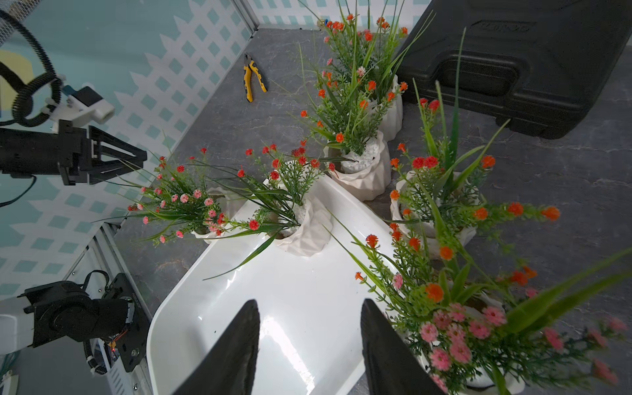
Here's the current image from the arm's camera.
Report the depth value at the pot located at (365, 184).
0.299m or so.
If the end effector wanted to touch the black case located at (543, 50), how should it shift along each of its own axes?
Shift 0.268m right, 0.111m up and 0.239m forward.
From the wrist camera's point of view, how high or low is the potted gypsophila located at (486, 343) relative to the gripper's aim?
It's 0.046m down.
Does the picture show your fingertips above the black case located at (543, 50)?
No.
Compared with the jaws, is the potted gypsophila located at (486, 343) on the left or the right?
Right, no doubt.
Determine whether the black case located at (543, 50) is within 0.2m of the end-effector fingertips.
no
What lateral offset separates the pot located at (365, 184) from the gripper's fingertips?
Estimate: 0.071m right.
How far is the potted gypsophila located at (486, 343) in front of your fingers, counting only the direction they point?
Roughly 0.019m.
